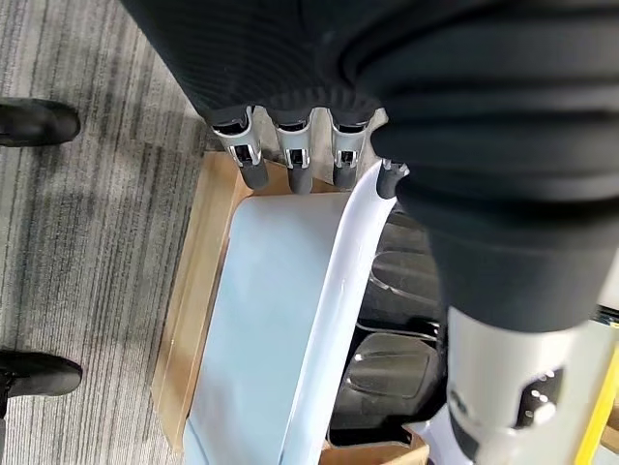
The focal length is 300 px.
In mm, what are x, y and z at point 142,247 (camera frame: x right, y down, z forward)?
(-312, -4, 544)

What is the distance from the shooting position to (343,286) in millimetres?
204

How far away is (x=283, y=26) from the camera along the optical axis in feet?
0.190

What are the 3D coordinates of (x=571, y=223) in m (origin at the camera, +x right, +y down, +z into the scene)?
(0.040, -0.004, 0.048)

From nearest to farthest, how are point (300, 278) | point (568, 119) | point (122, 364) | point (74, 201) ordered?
point (568, 119), point (300, 278), point (74, 201), point (122, 364)

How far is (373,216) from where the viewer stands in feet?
0.666

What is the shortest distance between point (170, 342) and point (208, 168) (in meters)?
0.320

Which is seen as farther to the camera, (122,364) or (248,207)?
(122,364)

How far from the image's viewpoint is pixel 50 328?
0.497 meters

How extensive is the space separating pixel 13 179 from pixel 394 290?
0.571 metres

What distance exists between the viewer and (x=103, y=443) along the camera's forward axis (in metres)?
0.568

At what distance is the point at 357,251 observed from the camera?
202mm

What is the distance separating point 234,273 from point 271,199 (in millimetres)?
118

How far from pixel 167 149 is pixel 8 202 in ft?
0.792

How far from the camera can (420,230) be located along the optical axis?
352mm

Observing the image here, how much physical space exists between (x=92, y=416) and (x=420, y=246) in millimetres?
643

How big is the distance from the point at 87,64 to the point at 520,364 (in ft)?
2.098

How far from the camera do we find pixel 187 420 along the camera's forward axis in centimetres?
47.3

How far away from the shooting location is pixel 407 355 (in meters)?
0.398

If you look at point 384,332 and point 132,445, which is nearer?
point 384,332

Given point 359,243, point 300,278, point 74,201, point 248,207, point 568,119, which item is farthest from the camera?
point 74,201

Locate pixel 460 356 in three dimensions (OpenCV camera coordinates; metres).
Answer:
(0.033, 0.024, 0.069)

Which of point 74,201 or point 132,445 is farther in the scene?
point 132,445
